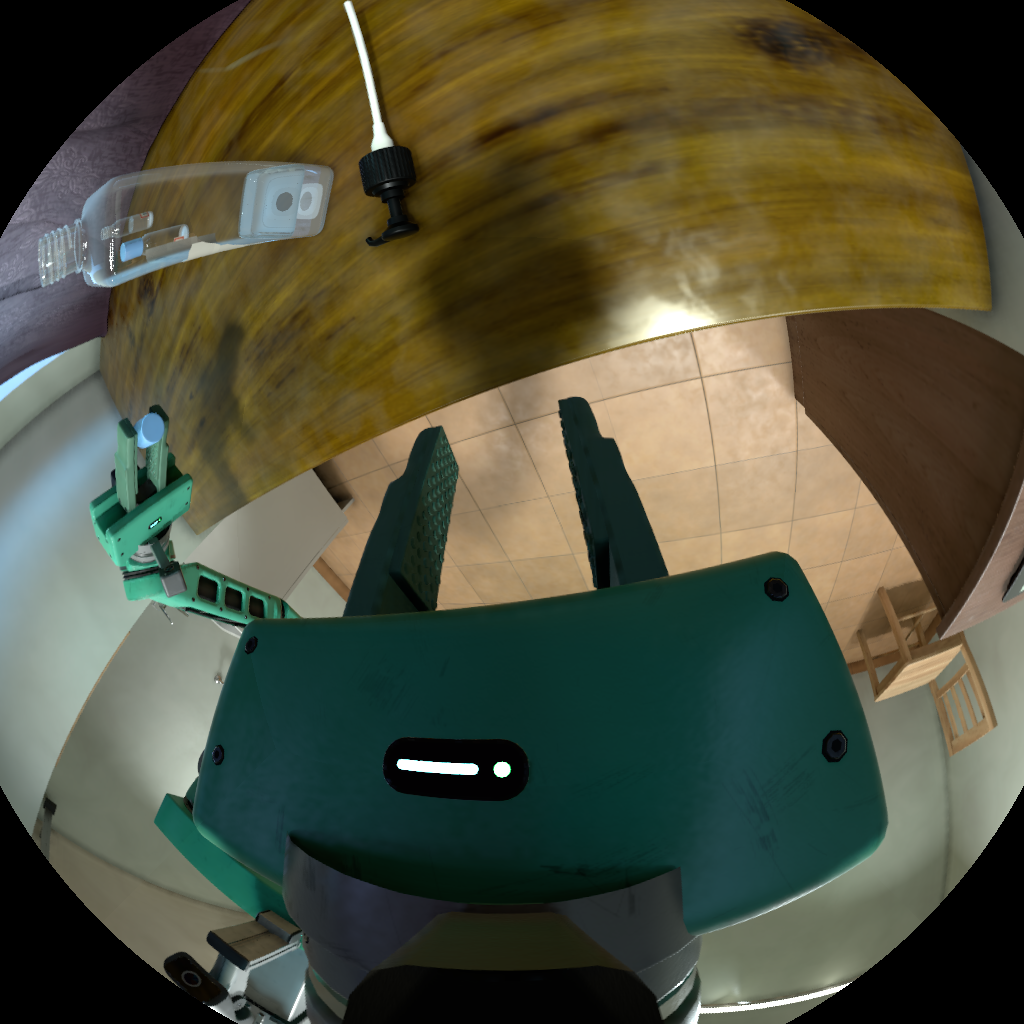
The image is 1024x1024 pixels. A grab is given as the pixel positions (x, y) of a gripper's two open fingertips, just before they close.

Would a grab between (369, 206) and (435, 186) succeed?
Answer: Yes

